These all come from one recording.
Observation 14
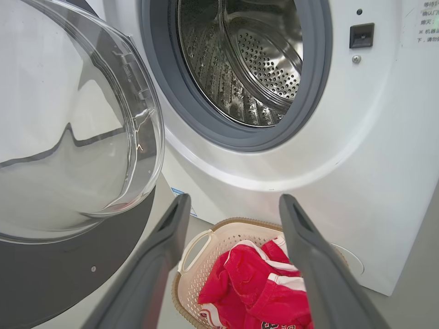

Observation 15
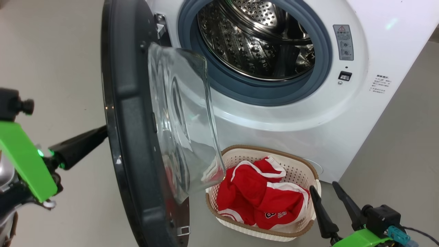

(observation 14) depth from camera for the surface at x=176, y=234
8.0 cm
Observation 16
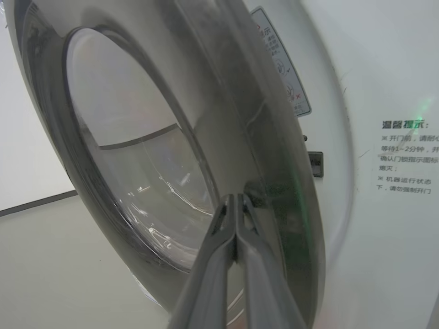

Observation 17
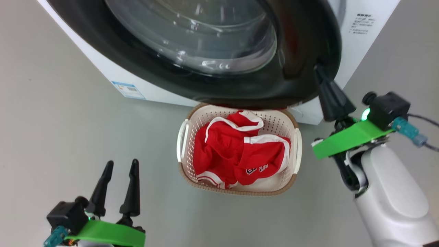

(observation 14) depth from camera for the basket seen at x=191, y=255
49.2 cm
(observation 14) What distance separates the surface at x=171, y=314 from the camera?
52.2 cm
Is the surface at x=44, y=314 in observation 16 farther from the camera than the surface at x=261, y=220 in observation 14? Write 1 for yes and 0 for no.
1
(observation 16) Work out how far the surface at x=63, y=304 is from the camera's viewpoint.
73.2 cm
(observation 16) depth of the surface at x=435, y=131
11.9 cm
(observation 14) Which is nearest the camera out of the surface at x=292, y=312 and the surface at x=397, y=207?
the surface at x=397, y=207
